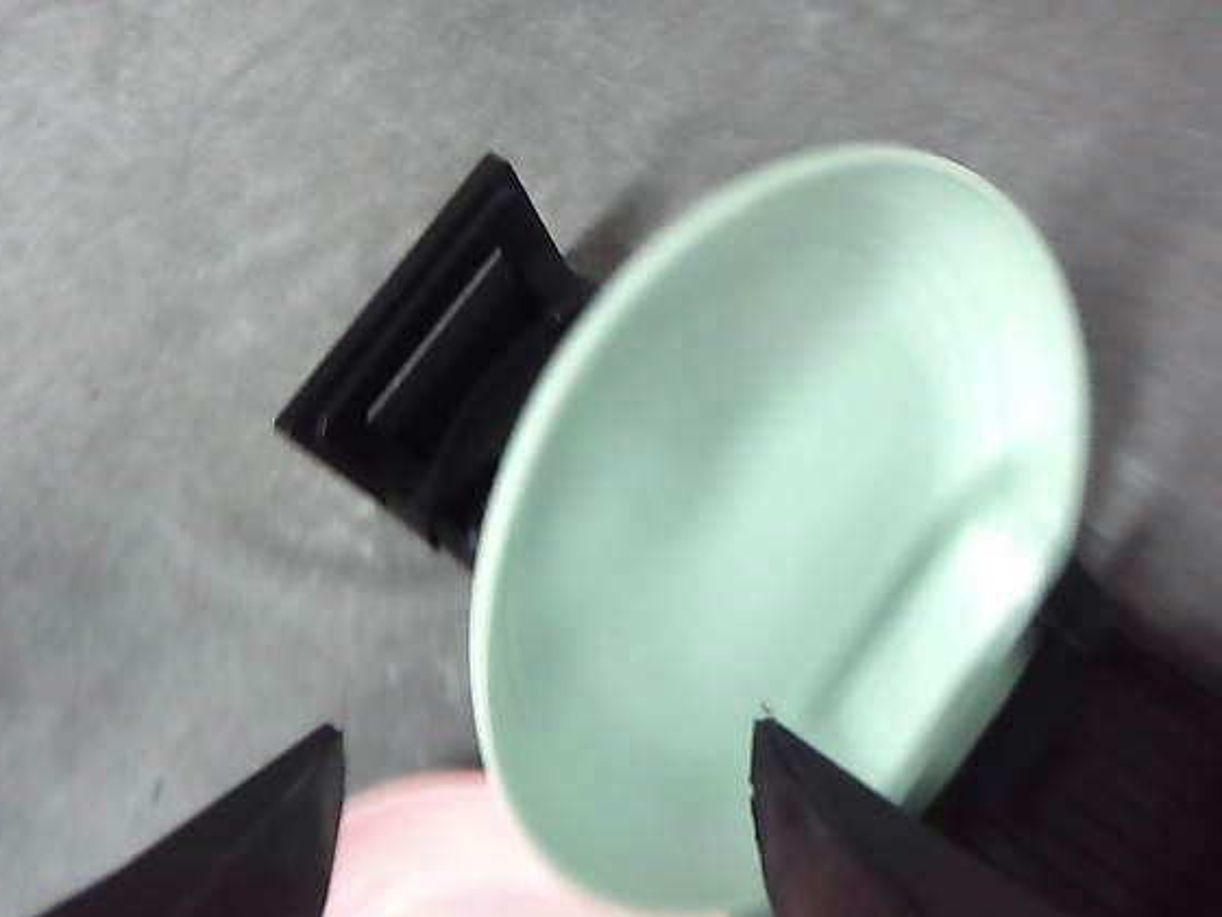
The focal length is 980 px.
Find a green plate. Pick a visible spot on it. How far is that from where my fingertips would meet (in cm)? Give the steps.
Where the fingertips would meet: pixel (550, 755), depth ≈ 12.3 cm
Green plate: pixel (789, 491), depth ≈ 27.2 cm
Forward = object depth - fingertip depth = 27.2 - 12.3 = 14.9 cm
Right of the fingertips ≈ 6.7 cm
Down from the fingertips ≈ -3.7 cm
Straight-line distance = √(forward² + right² + down²) = √(14.9² + 6.7² + (-3.7)²) = 16.8 cm
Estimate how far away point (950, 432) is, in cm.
28.6
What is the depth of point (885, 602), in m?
0.300
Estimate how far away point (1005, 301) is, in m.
0.259
